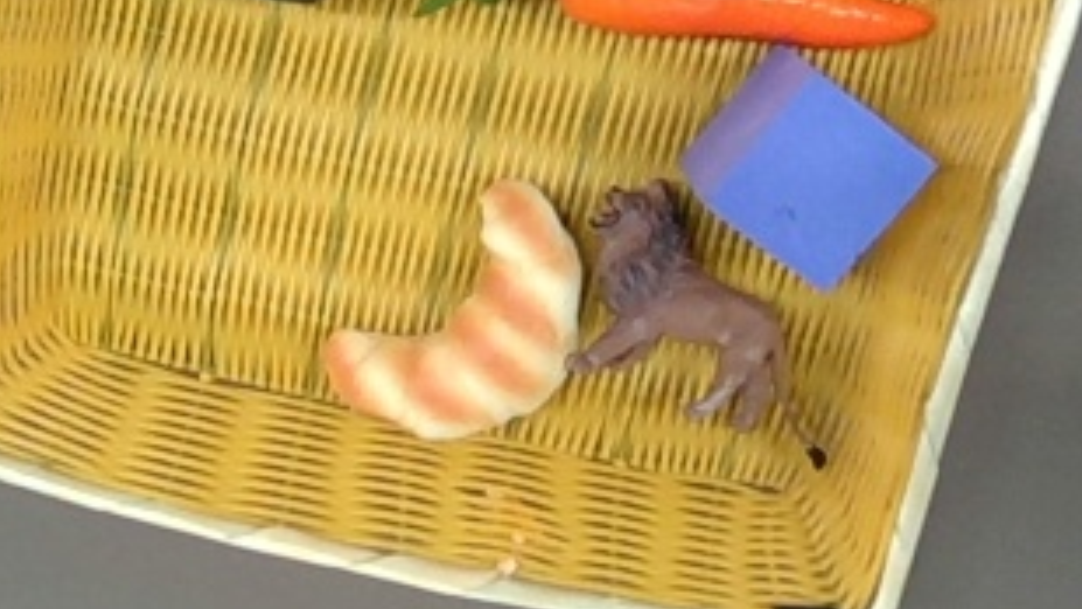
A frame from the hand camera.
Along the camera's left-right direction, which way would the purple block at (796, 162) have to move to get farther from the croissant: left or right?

Right

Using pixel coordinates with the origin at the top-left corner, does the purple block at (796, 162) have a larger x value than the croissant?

Yes

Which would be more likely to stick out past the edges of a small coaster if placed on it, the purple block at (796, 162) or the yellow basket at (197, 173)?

The yellow basket

